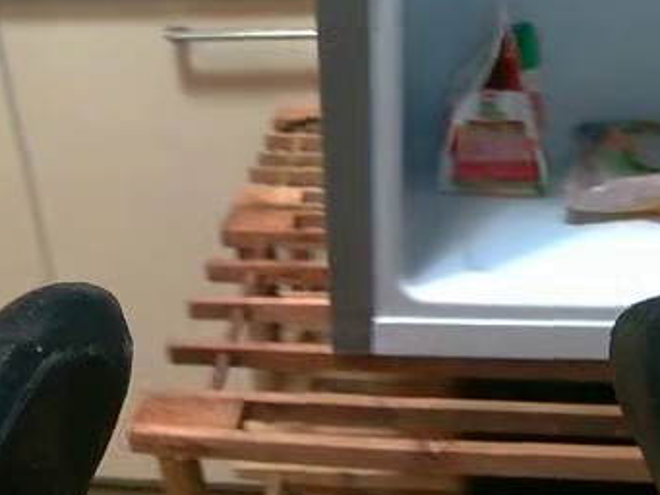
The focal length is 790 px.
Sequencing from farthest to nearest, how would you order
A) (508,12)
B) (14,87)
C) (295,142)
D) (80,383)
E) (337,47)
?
(14,87) > (295,142) > (508,12) > (337,47) > (80,383)

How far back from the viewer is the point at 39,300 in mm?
86

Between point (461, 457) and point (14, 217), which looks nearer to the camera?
point (461, 457)

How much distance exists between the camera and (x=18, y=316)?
0.081 meters

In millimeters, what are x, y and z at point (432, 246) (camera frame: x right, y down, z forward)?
(57, 1, 441)

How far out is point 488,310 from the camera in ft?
1.293

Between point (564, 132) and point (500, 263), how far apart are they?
147mm

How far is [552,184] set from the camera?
0.487 m

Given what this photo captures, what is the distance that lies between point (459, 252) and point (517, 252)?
3.1 centimetres

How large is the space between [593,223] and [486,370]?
0.118 meters

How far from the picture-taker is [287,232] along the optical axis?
526 mm

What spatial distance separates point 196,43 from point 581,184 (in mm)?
455

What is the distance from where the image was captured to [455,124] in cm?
46.5

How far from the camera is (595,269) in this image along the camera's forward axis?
0.415 meters

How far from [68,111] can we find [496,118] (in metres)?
0.516

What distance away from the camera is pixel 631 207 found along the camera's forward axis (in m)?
0.447

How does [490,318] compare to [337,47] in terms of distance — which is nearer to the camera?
[337,47]

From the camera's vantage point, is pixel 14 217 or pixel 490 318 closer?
pixel 490 318

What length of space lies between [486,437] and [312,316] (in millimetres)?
110

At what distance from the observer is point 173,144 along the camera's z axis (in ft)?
2.698

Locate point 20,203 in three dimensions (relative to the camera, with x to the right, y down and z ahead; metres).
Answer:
(-0.343, -0.047, 0.866)

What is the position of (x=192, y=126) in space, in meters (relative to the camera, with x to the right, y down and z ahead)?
(-0.142, -0.123, 0.812)

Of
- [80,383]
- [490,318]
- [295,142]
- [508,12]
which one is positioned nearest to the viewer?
[80,383]
